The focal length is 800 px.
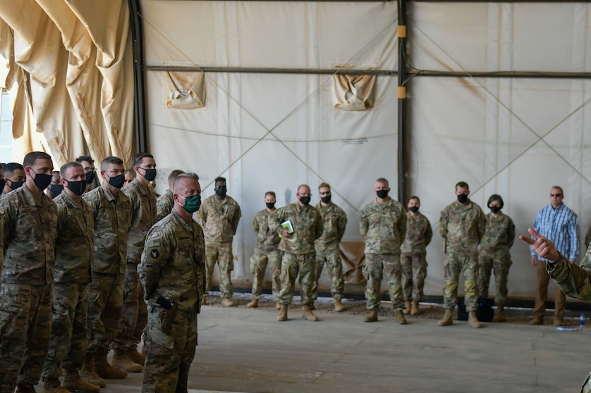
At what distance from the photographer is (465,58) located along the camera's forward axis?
35.7 ft

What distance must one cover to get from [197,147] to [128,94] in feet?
4.14

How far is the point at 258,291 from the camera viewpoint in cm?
1136

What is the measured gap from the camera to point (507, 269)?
10.5 metres

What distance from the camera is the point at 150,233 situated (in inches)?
201

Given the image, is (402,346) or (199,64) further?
(199,64)

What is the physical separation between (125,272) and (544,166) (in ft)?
20.4

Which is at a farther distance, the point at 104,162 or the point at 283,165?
the point at 283,165

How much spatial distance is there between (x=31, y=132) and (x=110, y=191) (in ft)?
16.4

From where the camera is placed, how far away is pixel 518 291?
432 inches

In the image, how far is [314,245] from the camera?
10.8 m

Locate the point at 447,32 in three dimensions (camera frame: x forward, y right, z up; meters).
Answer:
(10.89, 2.07, 2.25)

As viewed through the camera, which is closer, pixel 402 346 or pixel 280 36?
pixel 402 346

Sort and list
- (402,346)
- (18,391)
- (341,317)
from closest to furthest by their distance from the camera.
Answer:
(18,391)
(402,346)
(341,317)

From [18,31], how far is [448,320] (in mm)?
6389

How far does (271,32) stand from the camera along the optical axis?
11.4 metres

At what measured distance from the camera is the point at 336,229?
1094cm

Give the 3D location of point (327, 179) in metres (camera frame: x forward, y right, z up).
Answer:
(11.46, 0.46, 0.24)

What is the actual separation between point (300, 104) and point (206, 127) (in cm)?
147

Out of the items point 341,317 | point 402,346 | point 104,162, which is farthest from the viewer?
point 341,317

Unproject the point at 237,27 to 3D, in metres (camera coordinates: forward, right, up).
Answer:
(11.47, -0.83, 2.41)

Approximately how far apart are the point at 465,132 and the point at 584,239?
2.15 m

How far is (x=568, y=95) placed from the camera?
10.7 m
